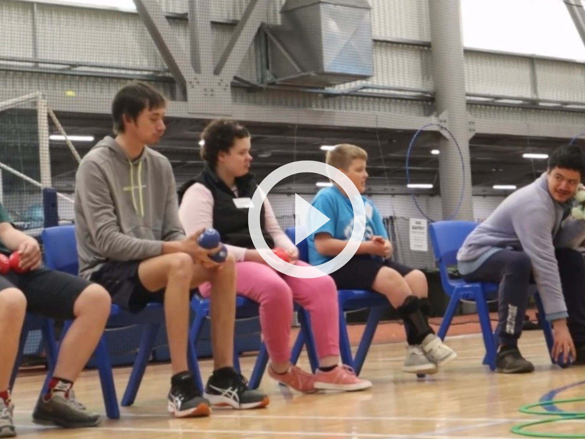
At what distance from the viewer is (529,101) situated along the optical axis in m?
12.7

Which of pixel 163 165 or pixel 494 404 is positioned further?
pixel 163 165

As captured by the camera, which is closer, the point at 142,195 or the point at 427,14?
the point at 142,195

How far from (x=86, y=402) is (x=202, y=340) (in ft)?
9.32

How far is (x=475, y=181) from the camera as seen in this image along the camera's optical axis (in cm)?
1915

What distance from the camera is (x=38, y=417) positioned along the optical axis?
2953 mm

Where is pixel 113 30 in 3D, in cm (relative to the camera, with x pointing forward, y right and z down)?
(942, -169, -178)

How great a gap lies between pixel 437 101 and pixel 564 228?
275 inches

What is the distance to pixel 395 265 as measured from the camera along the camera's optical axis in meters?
3.90

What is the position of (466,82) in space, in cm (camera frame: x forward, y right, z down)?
(1201, 211, -166)

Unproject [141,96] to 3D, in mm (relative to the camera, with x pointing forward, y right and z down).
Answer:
(3197, -485, -393)

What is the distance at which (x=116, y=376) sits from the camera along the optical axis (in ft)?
18.4

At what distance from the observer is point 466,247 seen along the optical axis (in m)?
4.19

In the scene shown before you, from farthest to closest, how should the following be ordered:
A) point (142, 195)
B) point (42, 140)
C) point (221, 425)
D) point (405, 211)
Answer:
1. point (405, 211)
2. point (42, 140)
3. point (142, 195)
4. point (221, 425)

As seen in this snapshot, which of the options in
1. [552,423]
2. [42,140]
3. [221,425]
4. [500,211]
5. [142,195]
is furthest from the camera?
[42,140]

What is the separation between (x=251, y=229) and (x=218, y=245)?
507 mm

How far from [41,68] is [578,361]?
20.8ft

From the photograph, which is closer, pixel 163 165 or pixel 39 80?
pixel 163 165

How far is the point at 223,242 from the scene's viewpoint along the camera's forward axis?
349 centimetres

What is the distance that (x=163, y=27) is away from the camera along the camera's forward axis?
8885mm

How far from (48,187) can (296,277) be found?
2503 millimetres

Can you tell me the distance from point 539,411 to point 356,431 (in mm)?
469

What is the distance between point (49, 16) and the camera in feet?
30.0
